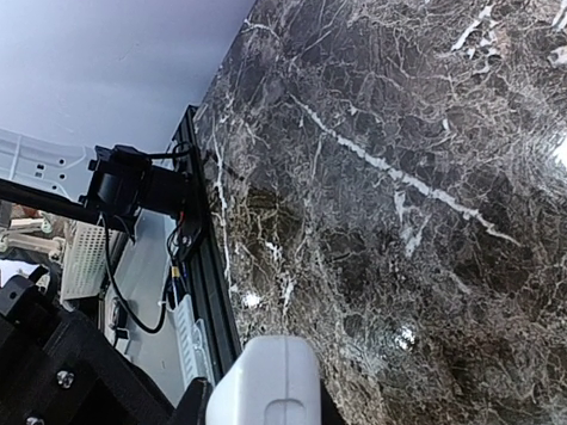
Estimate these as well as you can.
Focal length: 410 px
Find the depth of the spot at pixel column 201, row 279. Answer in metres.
0.474 m
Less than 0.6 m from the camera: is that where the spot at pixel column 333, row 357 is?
yep
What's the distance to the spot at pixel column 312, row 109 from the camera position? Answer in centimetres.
35.9 cm
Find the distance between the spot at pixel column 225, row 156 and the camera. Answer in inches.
19.7 in
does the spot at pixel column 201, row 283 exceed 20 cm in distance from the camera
yep
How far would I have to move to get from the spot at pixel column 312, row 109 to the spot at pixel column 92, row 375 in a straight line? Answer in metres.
0.290 m
